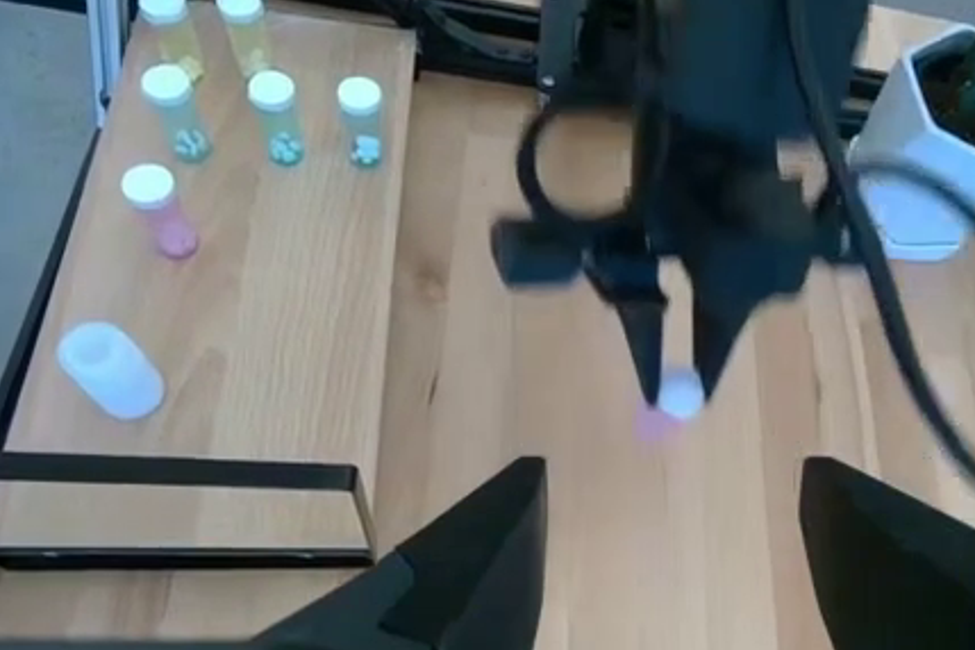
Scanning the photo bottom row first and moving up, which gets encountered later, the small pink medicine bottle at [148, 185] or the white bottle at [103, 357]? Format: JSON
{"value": "the small pink medicine bottle"}
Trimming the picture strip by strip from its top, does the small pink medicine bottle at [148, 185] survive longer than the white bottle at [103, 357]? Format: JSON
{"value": "no"}
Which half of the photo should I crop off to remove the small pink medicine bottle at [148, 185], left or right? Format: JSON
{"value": "left"}
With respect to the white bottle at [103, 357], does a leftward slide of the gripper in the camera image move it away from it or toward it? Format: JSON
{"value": "toward it"}
